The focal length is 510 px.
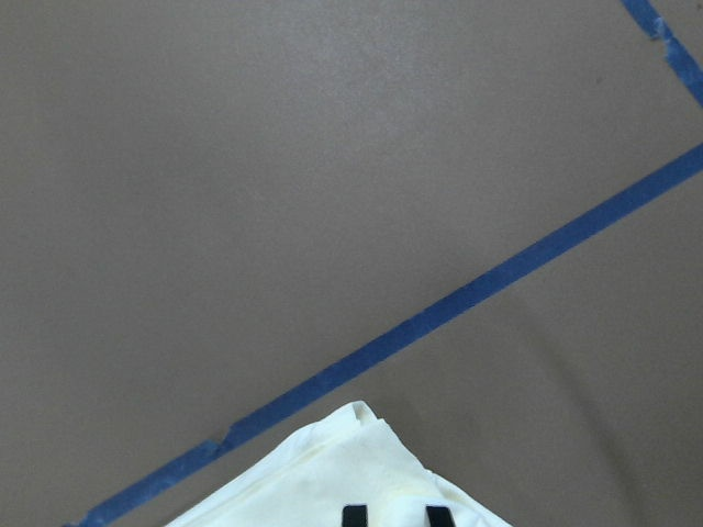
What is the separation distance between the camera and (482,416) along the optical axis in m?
0.22

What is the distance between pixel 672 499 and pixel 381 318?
0.14m

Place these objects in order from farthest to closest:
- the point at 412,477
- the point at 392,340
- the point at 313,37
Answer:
the point at 313,37 > the point at 392,340 > the point at 412,477

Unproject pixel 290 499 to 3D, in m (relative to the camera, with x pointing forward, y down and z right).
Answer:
(0.212, 0.099, -0.026)

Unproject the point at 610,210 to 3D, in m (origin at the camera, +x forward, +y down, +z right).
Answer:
(0.221, -0.022, 0.112)

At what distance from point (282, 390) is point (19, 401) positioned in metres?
0.13

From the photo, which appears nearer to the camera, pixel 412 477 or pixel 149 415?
pixel 412 477

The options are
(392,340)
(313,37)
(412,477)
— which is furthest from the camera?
(313,37)

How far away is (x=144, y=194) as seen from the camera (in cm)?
24.9

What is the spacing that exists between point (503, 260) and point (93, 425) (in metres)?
0.20

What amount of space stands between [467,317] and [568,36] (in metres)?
0.14

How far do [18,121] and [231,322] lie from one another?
15.7 centimetres

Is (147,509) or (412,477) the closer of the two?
(412,477)

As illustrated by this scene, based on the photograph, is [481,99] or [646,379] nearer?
[646,379]

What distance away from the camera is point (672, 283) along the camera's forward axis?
0.21 m

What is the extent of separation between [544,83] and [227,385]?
7.85 inches

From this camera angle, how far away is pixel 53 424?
24.2 cm

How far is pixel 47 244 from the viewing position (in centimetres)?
25.3

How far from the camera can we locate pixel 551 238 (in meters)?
0.22

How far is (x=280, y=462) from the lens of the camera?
0.22 meters

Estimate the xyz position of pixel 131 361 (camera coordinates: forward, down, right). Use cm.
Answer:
(24.0, 4.7, -10.5)

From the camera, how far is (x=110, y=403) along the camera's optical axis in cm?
23.9

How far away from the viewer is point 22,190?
258 mm
